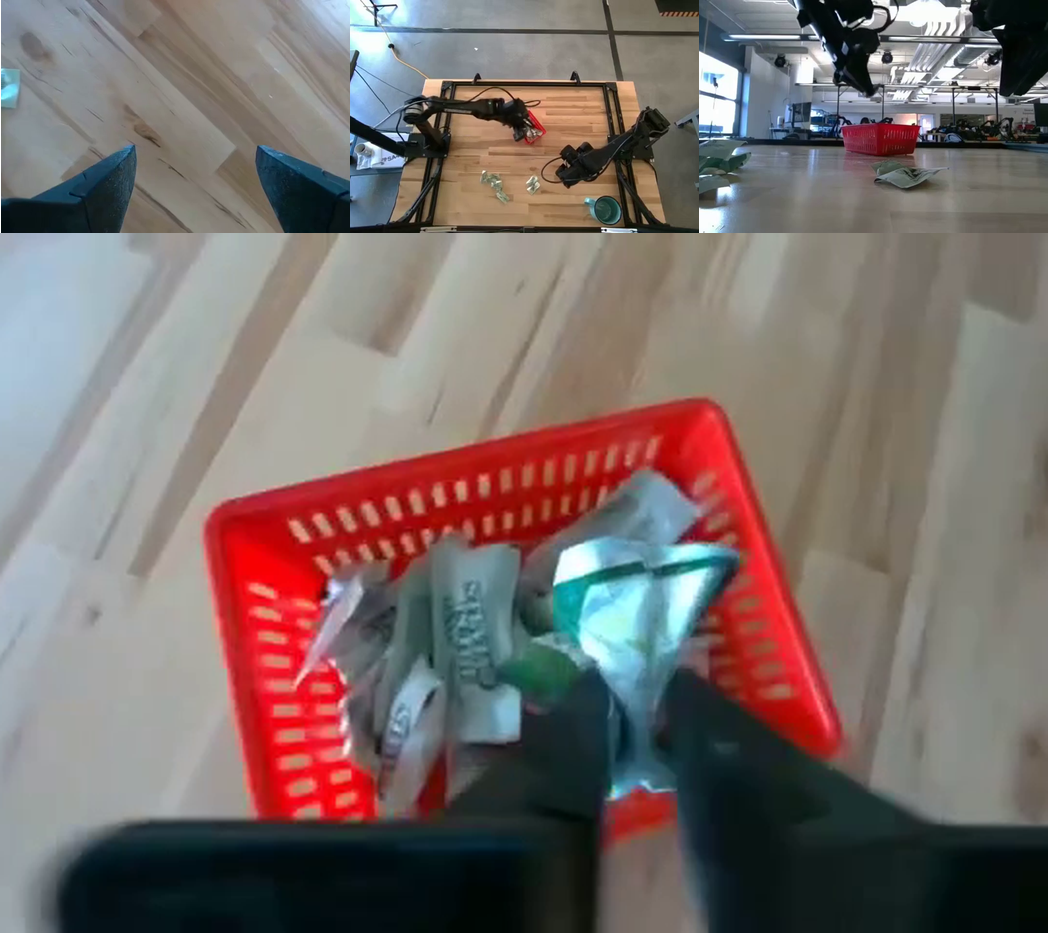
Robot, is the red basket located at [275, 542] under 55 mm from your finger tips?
no
